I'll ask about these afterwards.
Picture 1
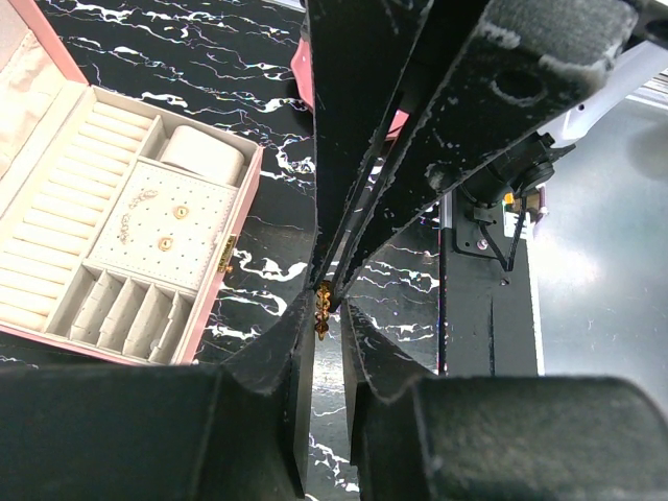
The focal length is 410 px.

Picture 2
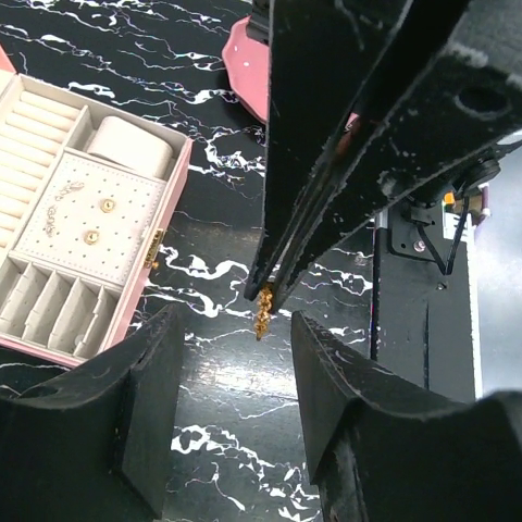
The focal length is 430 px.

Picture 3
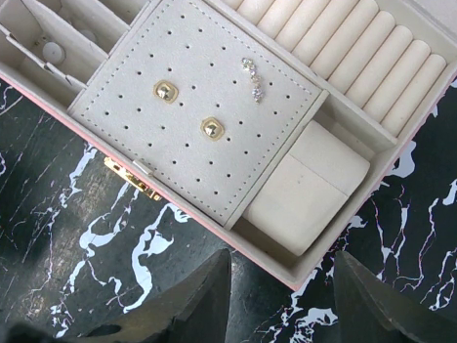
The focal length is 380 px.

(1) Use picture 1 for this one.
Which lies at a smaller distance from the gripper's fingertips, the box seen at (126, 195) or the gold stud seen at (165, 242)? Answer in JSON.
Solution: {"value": "gold stud"}
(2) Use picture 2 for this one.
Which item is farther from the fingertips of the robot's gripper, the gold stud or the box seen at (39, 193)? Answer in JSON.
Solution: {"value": "box"}
